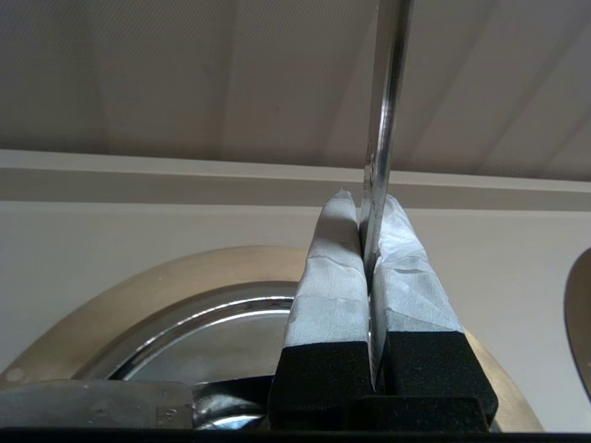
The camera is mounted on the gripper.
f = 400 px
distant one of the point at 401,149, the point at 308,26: The point at 401,149.
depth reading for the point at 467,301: 31 centimeters.
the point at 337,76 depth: 29 centimeters.
